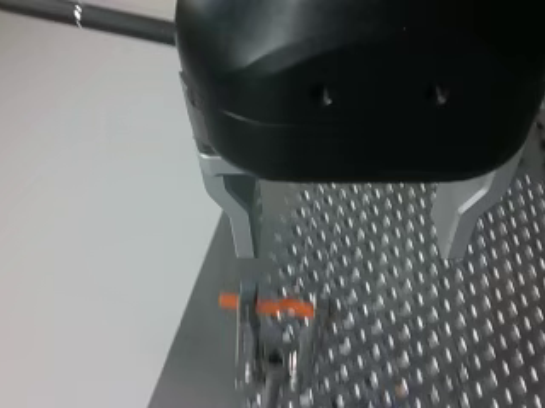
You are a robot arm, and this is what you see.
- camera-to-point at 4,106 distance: 50.7 cm
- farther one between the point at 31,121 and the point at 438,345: the point at 31,121
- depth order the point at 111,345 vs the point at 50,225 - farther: the point at 50,225
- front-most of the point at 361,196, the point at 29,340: the point at 29,340
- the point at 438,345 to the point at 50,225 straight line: 30.3 cm
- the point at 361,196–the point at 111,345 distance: 23.1 cm
